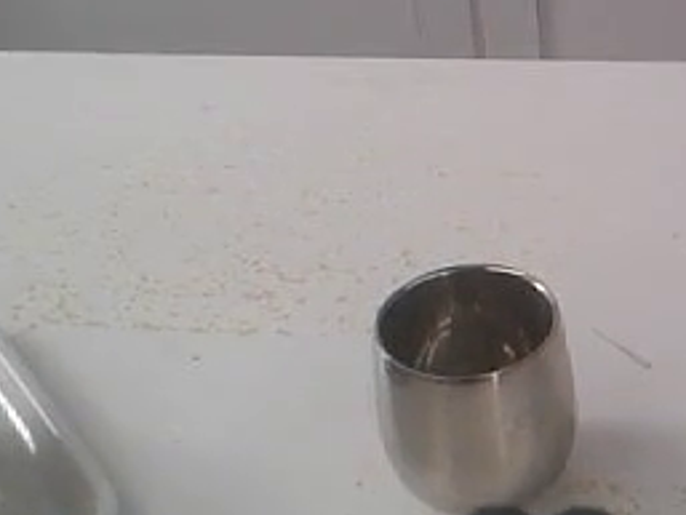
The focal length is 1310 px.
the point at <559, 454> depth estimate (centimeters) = 48
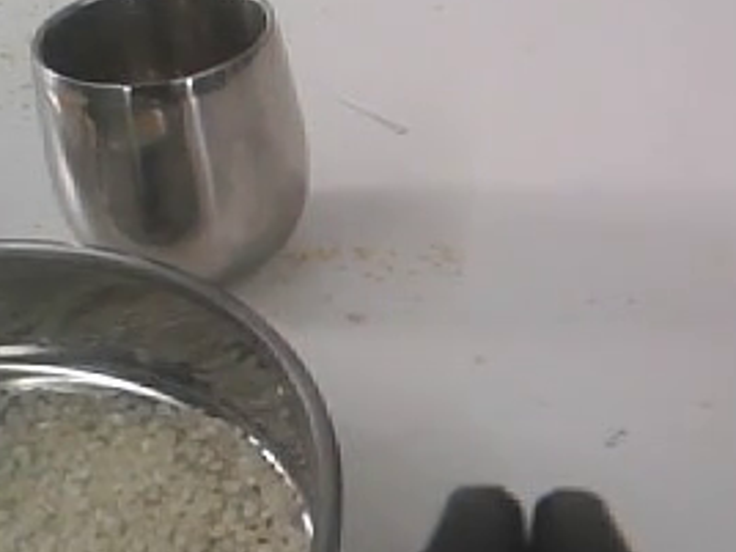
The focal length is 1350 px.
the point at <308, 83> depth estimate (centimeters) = 51
